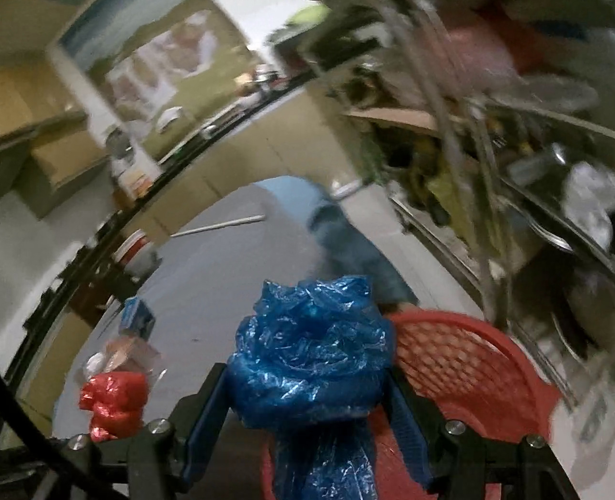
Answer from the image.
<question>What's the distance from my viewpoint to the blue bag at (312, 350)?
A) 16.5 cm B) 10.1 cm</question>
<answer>B) 10.1 cm</answer>
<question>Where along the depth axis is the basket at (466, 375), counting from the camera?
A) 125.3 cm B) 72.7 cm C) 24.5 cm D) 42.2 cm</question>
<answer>C) 24.5 cm</answer>
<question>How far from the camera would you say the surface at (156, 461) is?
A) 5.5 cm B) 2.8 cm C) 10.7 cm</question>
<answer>A) 5.5 cm</answer>
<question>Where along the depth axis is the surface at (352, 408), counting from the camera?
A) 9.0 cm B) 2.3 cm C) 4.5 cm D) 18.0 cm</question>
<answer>A) 9.0 cm</answer>
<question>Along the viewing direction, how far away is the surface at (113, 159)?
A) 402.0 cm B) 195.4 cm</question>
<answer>B) 195.4 cm</answer>
